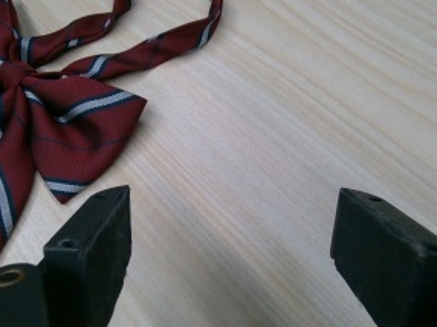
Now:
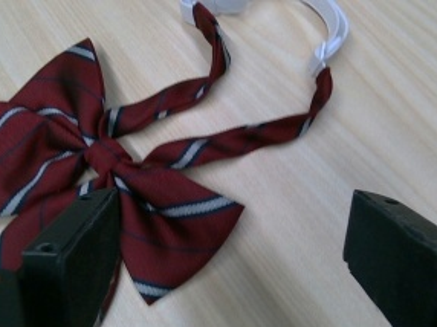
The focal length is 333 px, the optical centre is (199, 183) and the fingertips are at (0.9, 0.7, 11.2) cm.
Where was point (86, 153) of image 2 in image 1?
out of view
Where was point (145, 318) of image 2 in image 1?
[59, 218]
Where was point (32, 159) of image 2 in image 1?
out of view
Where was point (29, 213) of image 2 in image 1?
out of view
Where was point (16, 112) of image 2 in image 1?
out of view
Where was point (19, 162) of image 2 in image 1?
out of view
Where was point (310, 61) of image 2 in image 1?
out of view
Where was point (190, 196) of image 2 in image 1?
[95, 92]
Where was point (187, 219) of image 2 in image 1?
[94, 112]
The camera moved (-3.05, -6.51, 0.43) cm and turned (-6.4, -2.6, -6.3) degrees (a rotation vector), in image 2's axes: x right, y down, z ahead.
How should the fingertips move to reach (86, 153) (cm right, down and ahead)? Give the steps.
Match in image 1: out of view, so can't triangulate
Depth ≈ 14.7 cm
Right of the camera = (x − centre x) × depth ÷ focal length = (86 − 199) × 14.7 ÷ 333 = -5.0 cm
Down from the camera = (y − centre y) × depth ÷ focal length = (153 − 183) × 14.7 ÷ 333 = -1.3 cm
Offset = (right, down, depth) − fingertips = (-5.0, -1.3, 14.7) − (0.9, 0.7, 11.2) = (-5.9, -2.0, 3.5) cm
Between the fingers? no
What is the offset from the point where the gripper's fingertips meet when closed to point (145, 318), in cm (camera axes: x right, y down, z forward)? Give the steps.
Match in image 1: (59, 218)
Lens distortion: small
With the camera's turn undone = (59, 218) rotated by (6.4, 2.6, 6.3) degrees = (76, 166)
Shift in y = 166 − 318 = -152 px
Pixels from centre = 166 − 183 = -17 px
Depth = (focal length × move down − pixels from centre × move ahead) ÷ shift = (333 × (-6.51) − (-17) × 0.43) ÷ (-152) = (-2167.83 − (-7.31)) ÷ (-152) = -2160.52 ÷ (-152) = 14.2 cm
Right of the camera = (x − centre x) × depth ÷ focal length = (145 − 199) × 14.2 ÷ 333 = -2.3 cm
Down from the camera = (y − centre y) × depth ÷ focal length = (318 − 183) × 14.2 ÷ 333 = 5.8 cm
Offset = (right, down, depth) − fingertips = (-2.3, 5.8, 14.2) − (0.9, 0.7, 11.2) = (-3.2, 5.1, 3.0) cm
Between the fingers? no
